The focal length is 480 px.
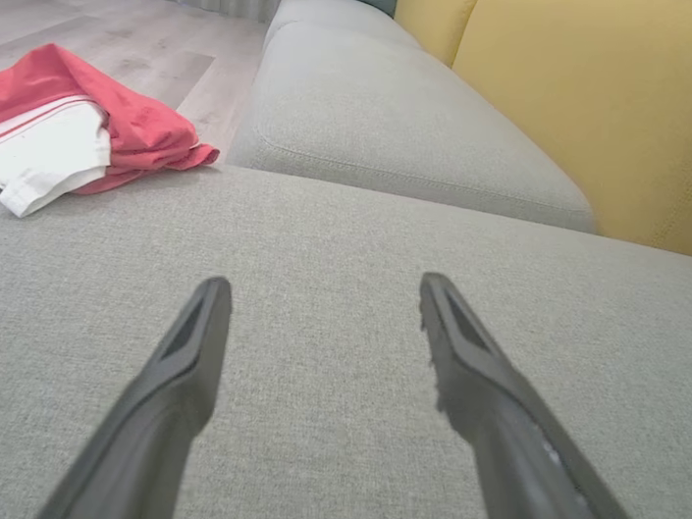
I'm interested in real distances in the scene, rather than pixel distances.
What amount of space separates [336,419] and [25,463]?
13.5 cm

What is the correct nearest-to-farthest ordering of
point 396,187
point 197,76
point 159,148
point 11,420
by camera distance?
point 11,420
point 159,148
point 396,187
point 197,76

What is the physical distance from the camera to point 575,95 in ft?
3.005

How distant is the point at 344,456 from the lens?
8.77 inches

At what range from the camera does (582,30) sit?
0.936 m

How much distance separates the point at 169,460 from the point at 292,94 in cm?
76.5

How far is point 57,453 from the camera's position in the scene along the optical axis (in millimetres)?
191

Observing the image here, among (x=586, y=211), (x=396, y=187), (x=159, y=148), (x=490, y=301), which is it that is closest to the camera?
(x=490, y=301)

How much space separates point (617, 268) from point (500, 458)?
17.72 inches

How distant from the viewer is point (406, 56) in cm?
129.5

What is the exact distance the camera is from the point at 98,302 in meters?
0.260

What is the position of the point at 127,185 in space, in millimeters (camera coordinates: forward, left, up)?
(377, 177, 60)

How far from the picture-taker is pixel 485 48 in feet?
4.465

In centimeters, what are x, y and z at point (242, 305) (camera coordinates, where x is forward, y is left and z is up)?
(28.4, 6.2, -2.8)

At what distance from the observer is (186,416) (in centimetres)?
7.6

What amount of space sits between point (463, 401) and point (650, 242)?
0.774 meters

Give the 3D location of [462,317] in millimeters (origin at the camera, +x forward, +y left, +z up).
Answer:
(93, -22, -11)

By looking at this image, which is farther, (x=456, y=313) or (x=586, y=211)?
(x=586, y=211)

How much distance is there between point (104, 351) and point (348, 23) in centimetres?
166.3

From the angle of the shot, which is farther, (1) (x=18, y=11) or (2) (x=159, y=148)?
(1) (x=18, y=11)

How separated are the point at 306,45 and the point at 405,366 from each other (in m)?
1.048

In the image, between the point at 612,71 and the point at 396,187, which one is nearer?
the point at 396,187

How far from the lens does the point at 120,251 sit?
0.983 ft
